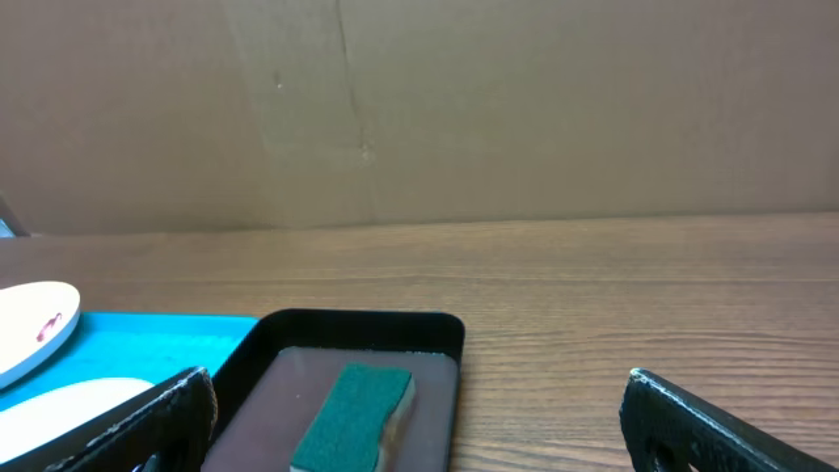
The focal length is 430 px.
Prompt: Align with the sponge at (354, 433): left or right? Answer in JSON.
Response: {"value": "left"}

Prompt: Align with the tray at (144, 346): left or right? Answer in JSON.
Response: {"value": "left"}

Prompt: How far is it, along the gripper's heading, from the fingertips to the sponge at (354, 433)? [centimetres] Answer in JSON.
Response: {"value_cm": 12.3}

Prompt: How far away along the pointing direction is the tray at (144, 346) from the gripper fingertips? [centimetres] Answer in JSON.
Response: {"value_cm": 26.9}

